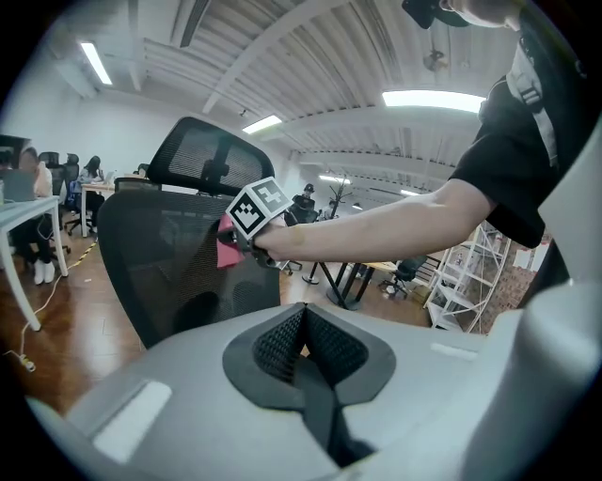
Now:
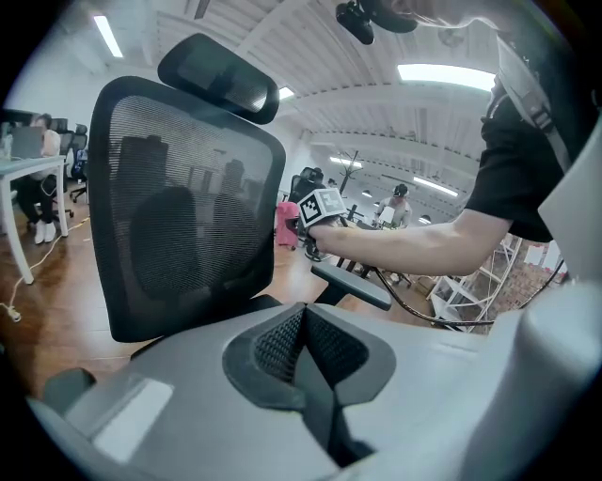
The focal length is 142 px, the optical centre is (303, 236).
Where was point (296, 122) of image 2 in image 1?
[285, 144]
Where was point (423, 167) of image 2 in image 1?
[410, 179]
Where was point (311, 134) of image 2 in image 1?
[300, 154]
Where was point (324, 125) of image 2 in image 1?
[312, 145]
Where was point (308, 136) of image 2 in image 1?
[296, 156]
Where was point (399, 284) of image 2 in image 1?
[395, 296]
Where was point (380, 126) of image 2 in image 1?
[366, 144]
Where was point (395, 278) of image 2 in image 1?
[391, 290]
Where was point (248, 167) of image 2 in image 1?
hidden
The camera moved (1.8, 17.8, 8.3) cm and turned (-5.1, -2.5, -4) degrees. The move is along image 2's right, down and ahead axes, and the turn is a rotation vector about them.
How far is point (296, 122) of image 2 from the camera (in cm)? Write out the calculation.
Match in image 1: (285, 144)
Lens distortion: too large to triangulate
Estimated depth ≈ 347.9 cm
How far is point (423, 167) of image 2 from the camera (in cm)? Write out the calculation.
Match in image 1: (410, 179)
Lens distortion: too large to triangulate
Estimated depth ≈ 290.6 cm
